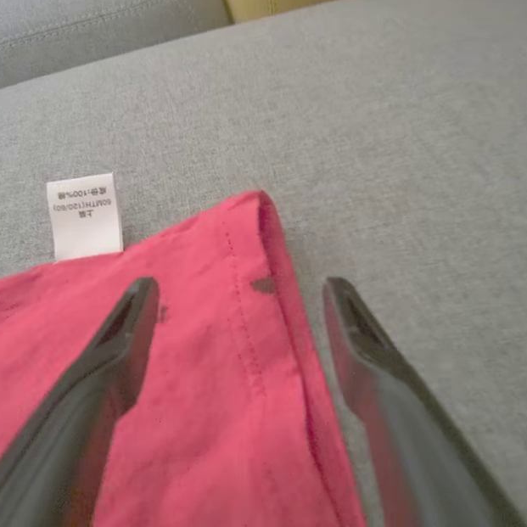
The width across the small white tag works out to twenty-eight millimetres.
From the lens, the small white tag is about one hundred seventy-one millimetres away.
